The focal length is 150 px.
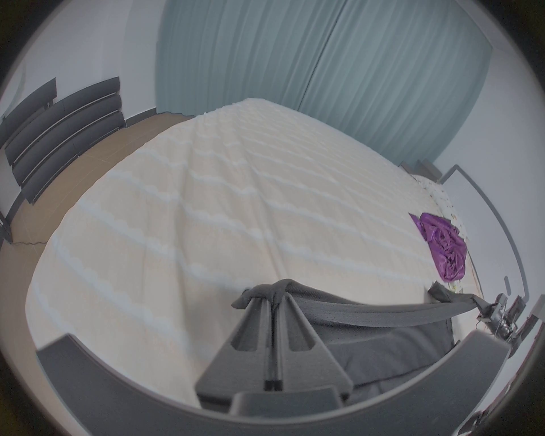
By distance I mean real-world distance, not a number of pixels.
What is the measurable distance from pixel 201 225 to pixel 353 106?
1594 millimetres

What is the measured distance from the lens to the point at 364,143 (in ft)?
4.226

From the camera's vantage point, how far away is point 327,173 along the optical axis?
39.5cm

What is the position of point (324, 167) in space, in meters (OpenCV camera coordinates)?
(0.157, -0.151, 0.412)

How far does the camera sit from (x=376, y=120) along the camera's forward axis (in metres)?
1.082

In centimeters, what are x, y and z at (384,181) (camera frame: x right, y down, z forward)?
(52.2, -17.1, 57.3)

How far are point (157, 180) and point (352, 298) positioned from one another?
1.180 feet

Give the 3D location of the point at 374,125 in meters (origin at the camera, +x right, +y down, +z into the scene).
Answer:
(1.009, -0.917, 1.121)

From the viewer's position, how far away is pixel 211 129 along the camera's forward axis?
1.194ft

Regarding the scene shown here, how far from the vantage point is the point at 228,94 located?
1164 millimetres

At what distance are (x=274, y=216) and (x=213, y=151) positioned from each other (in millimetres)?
208

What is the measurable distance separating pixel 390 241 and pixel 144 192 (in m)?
0.513

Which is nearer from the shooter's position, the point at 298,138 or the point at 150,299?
the point at 150,299

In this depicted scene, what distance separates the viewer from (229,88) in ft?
3.652

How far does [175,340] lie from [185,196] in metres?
0.190

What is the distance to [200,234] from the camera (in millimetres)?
180

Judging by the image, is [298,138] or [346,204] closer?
[346,204]

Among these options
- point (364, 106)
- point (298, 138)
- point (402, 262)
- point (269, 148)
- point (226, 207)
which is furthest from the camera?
point (364, 106)

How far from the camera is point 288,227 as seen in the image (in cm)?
23.0

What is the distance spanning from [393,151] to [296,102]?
46.67 inches

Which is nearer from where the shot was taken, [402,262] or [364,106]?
[402,262]

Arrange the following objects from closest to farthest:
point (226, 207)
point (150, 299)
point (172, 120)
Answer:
1. point (150, 299)
2. point (226, 207)
3. point (172, 120)

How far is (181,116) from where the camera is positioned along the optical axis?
1.387 meters
